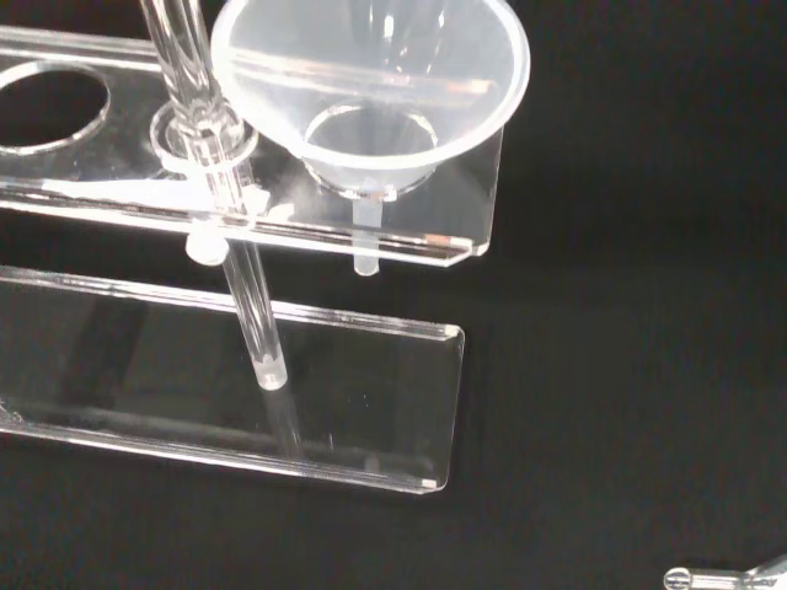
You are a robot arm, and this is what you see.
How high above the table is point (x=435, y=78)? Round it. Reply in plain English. Point (x=435, y=78) is 20 centimetres above the table.
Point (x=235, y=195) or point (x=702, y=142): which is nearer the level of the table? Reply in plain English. The one that's lower is point (x=702, y=142).
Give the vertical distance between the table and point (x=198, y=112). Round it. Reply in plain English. Point (x=198, y=112) is 19 centimetres above the table.
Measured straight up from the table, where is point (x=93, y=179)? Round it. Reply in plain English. Measured up from the table, point (x=93, y=179) is at 18 centimetres.
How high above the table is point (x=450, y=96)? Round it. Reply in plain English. Point (x=450, y=96) is 20 centimetres above the table.
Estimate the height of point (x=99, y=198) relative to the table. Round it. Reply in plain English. Relative to the table, the height of point (x=99, y=198) is 18 centimetres.
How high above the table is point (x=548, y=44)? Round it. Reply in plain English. Measured up from the table, point (x=548, y=44) is at 0 centimetres.
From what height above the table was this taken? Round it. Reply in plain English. The camera is 36 centimetres above the table.
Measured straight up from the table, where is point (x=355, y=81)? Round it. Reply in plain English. Measured up from the table, point (x=355, y=81) is at 19 centimetres.
